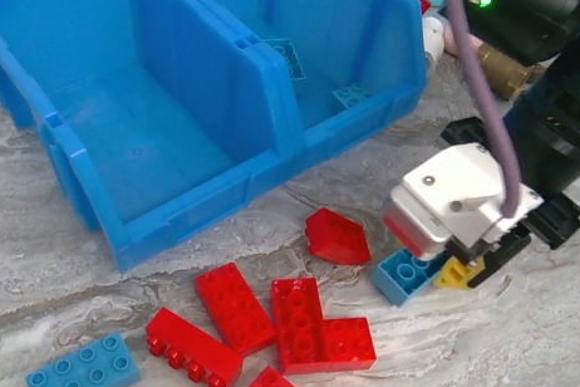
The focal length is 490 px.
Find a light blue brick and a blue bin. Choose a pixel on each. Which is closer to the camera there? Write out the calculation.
Light blue brick: at (403, 274), depth: about 36.6 cm
Blue bin: at (129, 53), depth: about 47.8 cm
Compare the depths: 36.6 < 47.8
Closer: light blue brick
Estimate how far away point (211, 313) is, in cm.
34.2
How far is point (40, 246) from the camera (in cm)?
37.9
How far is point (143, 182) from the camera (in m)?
0.416
